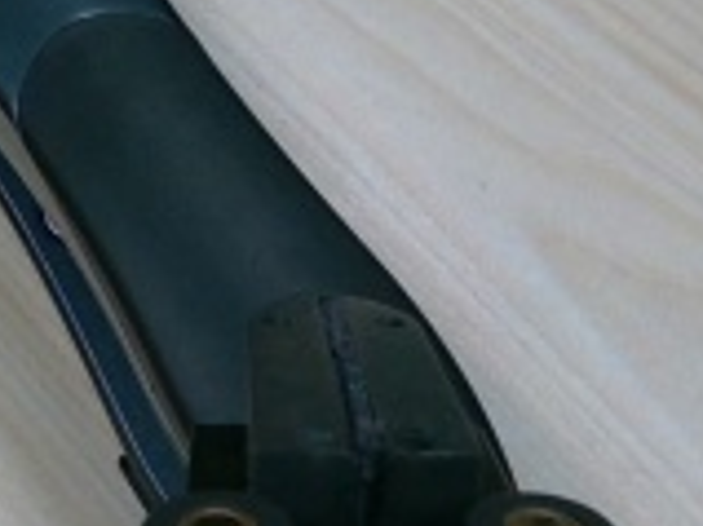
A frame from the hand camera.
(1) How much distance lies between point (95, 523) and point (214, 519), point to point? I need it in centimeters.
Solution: 11.6
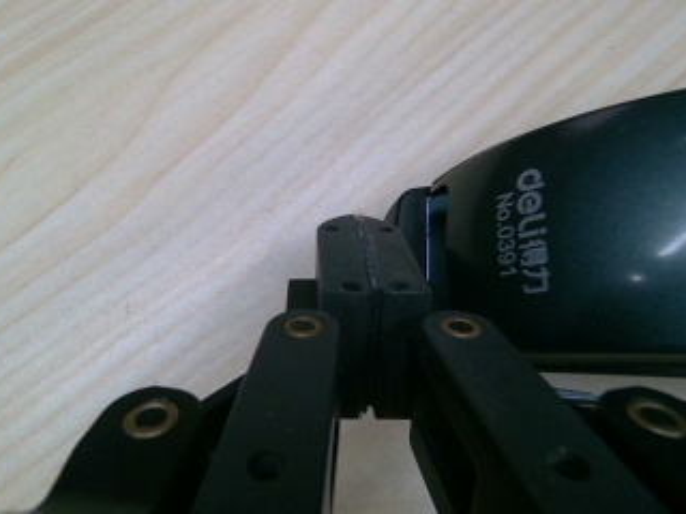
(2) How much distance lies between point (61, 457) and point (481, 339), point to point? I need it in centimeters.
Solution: 10.1
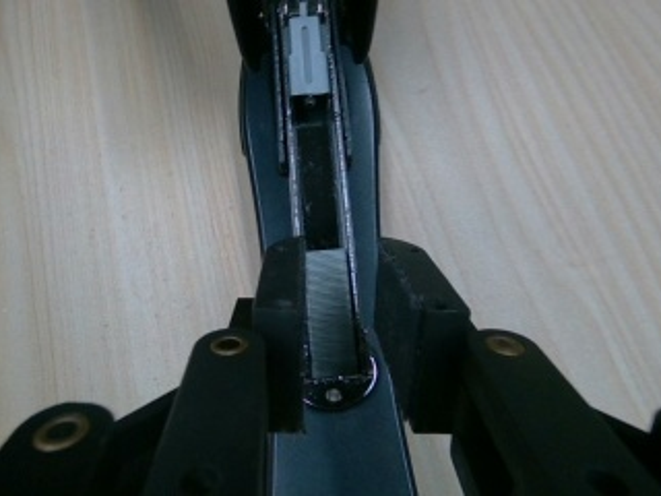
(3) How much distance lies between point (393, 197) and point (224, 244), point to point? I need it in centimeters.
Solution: 6.7
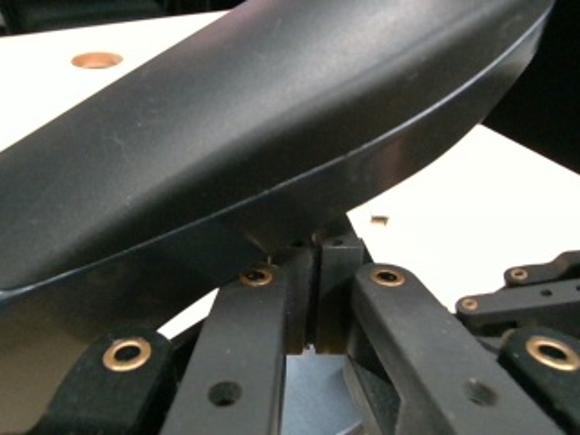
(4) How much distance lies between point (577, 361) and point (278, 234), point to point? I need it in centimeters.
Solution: 5.0
